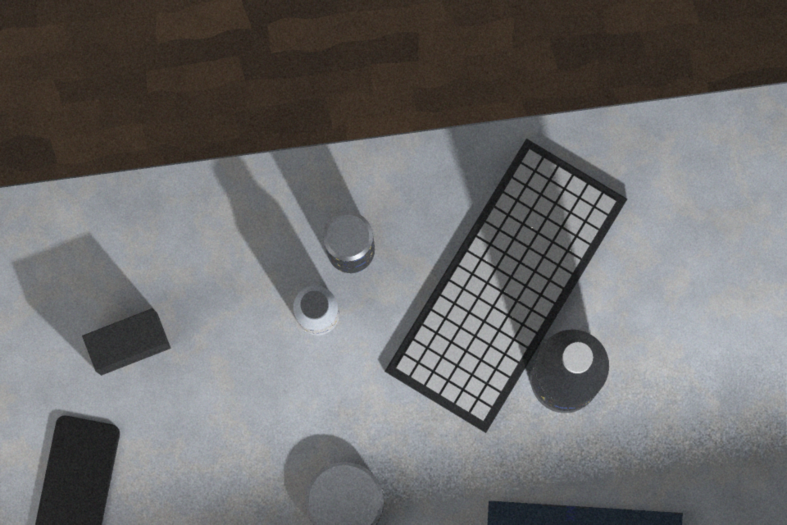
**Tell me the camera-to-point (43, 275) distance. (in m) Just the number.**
3.52

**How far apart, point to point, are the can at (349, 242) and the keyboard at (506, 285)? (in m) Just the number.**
0.21

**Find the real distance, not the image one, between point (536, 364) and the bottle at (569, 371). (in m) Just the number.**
0.09

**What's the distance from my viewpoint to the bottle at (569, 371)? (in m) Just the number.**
3.23

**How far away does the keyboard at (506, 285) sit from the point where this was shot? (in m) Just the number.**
3.50

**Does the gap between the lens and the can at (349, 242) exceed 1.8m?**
Yes.

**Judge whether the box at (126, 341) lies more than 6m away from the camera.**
No.

